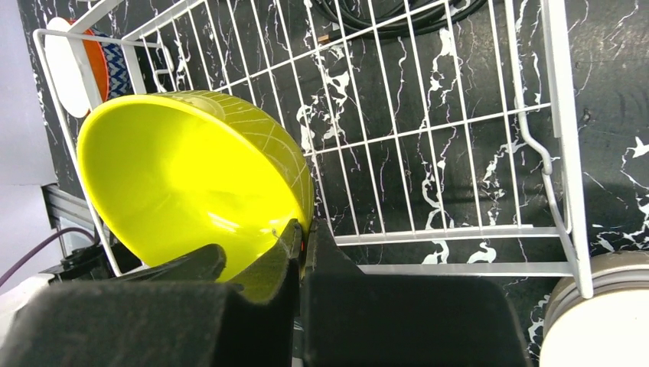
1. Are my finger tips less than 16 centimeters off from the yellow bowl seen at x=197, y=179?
Yes.
